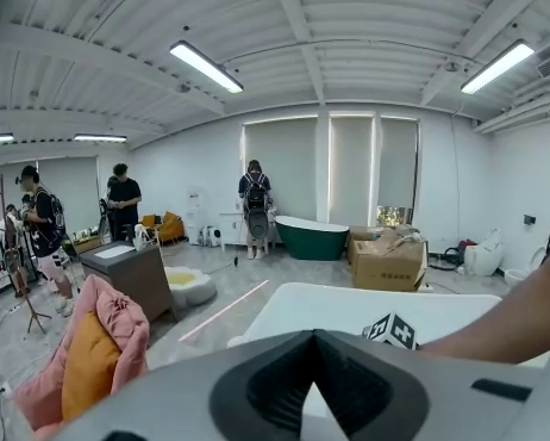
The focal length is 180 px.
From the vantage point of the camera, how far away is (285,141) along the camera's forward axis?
3071mm

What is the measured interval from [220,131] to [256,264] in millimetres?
2565

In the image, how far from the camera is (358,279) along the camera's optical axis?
168.8 centimetres

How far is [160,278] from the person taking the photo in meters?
1.360

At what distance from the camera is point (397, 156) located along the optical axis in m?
2.417

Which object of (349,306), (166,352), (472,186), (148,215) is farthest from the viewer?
(148,215)

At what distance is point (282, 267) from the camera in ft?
8.150

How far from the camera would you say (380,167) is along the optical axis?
2547mm

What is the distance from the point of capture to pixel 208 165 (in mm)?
3552

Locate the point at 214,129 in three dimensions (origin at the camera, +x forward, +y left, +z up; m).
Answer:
(3.396, 1.195, 1.774)

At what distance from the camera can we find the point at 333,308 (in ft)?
2.573

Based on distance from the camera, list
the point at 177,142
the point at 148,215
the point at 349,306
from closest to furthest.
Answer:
the point at 349,306 < the point at 177,142 < the point at 148,215

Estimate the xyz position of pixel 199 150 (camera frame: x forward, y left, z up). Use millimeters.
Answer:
(3584, 1548, 1423)

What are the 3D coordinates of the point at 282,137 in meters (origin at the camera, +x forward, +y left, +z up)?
(3.074, -0.104, 1.449)

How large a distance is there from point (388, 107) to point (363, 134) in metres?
0.596

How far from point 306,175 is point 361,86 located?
1.652 m

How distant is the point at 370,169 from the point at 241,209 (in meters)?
2.317

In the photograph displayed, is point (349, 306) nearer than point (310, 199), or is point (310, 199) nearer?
point (349, 306)

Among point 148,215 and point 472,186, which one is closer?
point 472,186

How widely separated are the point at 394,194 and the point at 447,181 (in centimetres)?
92.6

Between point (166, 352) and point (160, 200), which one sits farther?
point (160, 200)

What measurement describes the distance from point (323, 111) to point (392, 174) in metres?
1.533

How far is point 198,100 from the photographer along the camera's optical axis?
2566 mm
